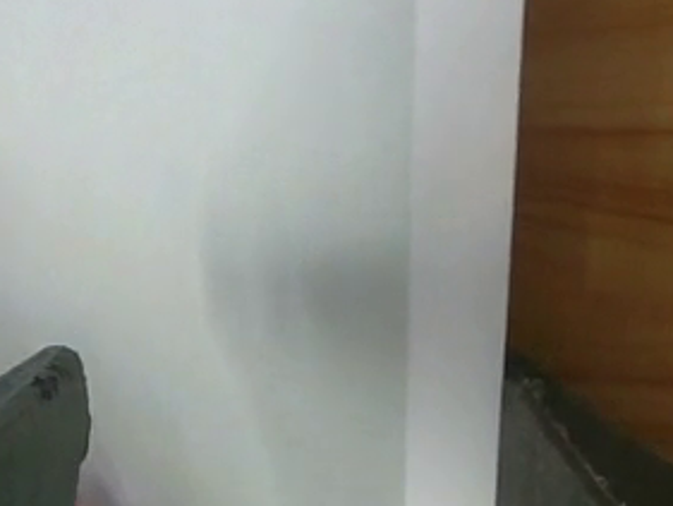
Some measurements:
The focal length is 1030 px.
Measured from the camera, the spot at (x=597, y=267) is 5.2 in away.
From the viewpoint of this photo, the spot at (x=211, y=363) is 7.0 in away.
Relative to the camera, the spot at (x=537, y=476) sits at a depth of 4.2 in.
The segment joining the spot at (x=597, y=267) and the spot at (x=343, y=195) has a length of 1.5 in.
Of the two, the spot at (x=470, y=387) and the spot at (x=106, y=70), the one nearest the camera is the spot at (x=470, y=387).
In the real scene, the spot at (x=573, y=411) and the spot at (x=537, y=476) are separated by 0.4 in, point to point.
